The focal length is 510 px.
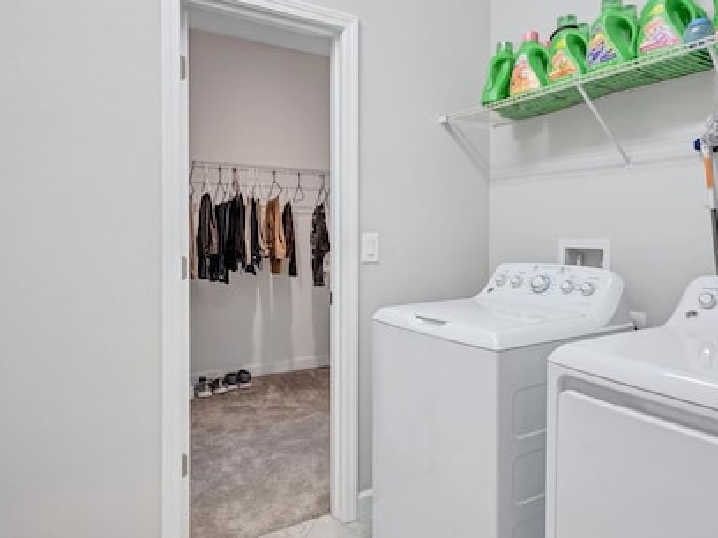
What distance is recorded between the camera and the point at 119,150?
170 cm

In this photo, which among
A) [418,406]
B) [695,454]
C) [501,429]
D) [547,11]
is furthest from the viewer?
[547,11]

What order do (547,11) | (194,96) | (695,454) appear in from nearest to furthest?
1. (695,454)
2. (547,11)
3. (194,96)

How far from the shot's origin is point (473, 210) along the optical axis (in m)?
2.39

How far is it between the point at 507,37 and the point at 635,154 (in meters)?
0.93

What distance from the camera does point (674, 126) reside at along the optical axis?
62.4 inches

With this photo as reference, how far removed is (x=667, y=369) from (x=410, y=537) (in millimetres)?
1109

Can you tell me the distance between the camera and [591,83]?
5.40 feet

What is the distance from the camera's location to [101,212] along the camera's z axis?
1697 mm

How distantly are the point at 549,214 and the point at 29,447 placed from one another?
1954mm

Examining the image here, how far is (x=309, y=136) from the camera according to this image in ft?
14.8

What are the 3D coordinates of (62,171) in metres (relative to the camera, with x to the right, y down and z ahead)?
(-0.87, -0.30, 1.64)

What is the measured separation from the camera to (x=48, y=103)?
161cm

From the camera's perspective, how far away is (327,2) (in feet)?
6.57

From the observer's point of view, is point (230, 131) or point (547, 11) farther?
point (230, 131)

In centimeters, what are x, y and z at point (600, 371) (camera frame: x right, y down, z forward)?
(50, 21, 102)

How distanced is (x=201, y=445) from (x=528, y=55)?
259cm

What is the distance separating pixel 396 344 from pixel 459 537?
1.91 feet

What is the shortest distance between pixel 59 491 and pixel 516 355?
4.66 ft

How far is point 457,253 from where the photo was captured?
2.36 metres

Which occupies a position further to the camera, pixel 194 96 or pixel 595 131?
pixel 194 96

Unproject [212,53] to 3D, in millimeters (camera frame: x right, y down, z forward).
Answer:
(-1132, -1708, 4127)

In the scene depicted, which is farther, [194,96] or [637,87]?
[194,96]
